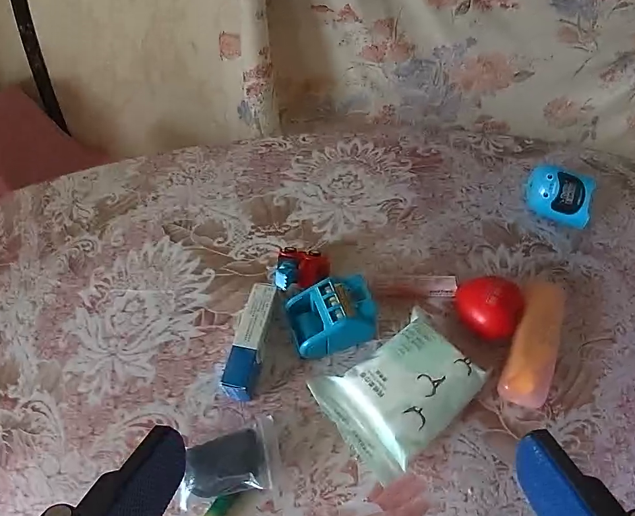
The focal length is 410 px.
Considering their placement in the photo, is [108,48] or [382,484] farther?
[108,48]

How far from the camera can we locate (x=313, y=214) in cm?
50.7

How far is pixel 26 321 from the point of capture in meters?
0.419

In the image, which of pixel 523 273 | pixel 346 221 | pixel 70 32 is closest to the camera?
pixel 523 273

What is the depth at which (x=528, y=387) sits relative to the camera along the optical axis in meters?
0.317

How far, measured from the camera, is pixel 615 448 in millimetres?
290

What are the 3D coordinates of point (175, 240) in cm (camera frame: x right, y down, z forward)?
(-17.9, -2.6, 48.9)

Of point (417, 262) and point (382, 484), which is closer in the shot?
point (382, 484)

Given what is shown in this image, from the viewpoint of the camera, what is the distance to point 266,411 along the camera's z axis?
1.148ft

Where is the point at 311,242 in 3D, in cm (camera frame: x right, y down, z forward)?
(-0.7, -1.9, 47.6)

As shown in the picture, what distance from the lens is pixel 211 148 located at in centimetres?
61.2

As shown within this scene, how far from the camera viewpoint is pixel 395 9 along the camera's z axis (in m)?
0.645

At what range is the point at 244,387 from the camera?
0.333m

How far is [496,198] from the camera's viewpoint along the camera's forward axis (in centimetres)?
52.2

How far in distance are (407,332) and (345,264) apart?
12.8 cm

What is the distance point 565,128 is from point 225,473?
994mm

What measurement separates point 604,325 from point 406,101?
601 millimetres

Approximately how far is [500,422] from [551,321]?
0.377 feet

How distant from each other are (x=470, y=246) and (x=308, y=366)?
0.795 feet

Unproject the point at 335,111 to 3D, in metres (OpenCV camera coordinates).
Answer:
(0.035, -0.315, 0.827)

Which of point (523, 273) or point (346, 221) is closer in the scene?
point (523, 273)

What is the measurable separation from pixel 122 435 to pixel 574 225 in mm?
589

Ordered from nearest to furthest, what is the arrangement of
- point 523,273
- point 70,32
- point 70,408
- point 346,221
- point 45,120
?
point 70,408 < point 523,273 < point 346,221 < point 70,32 < point 45,120
